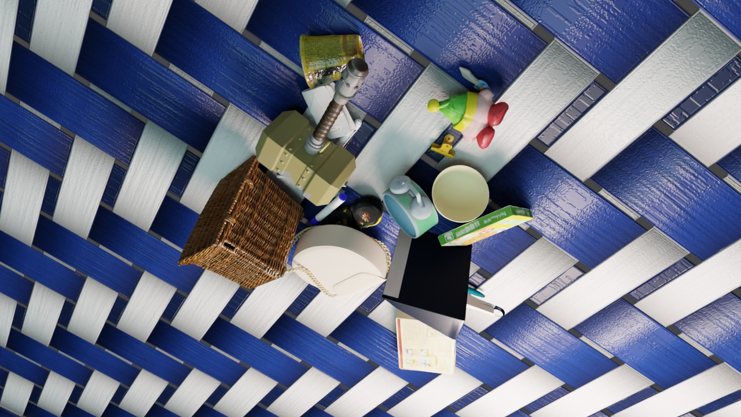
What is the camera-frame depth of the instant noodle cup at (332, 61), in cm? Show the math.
Opposite edges: (300, 57), (364, 57)
Actual span across the view ≈ 12.0 cm
Span in pixels = 364 - 300 = 64 px
Focal length ≈ 530 px
Distance from the camera = focal length · actual span / span in pixels = 530 · 12.0 / 64 = 99.4 cm
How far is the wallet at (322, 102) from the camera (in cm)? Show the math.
Opposite edges: (318, 86), (346, 137)
Actual span across the view ≈ 11.9 cm
Span in pixels = √((346 - 318)² + (137 - 86)²) = 58 px
Distance from the camera = focal length · actual span / span in pixels = 530 · 11.9 / 58 = 108.7 cm
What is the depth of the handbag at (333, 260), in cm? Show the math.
Opposite edges: (291, 260), (390, 260)
Actual span across the view ≈ 23.5 cm
Span in pixels = 390 - 291 = 99 px
Distance from the camera = focal length · actual span / span in pixels = 530 · 23.5 / 99 = 125.8 cm
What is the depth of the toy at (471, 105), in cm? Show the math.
Opposite edges: (429, 100), (488, 146)
Actual span across the view ≈ 14.0 cm
Span in pixels = √((488 - 429)² + (146 - 100)²) = 75 px
Distance from the camera = focal length · actual span / span in pixels = 530 · 14.0 / 75 = 98.9 cm
